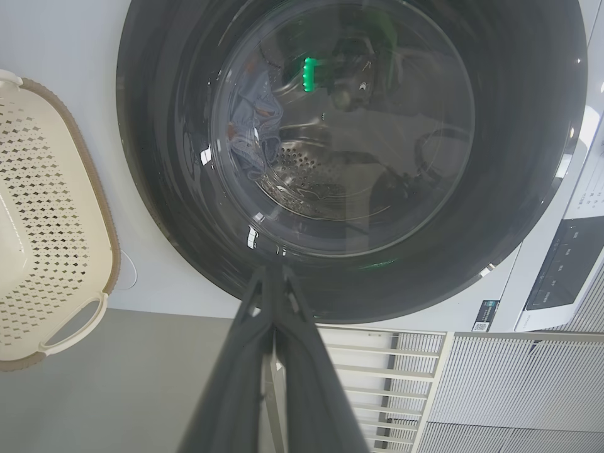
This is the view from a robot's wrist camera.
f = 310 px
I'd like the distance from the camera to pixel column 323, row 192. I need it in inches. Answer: 15.9 inches
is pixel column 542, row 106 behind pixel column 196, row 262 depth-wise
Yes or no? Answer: no
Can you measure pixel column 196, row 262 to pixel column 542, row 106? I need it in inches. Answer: 15.8 inches
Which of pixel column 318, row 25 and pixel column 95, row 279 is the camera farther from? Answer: pixel column 95, row 279
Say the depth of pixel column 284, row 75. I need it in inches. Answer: 13.5 inches
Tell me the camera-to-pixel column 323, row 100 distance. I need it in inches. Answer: 14.0 inches
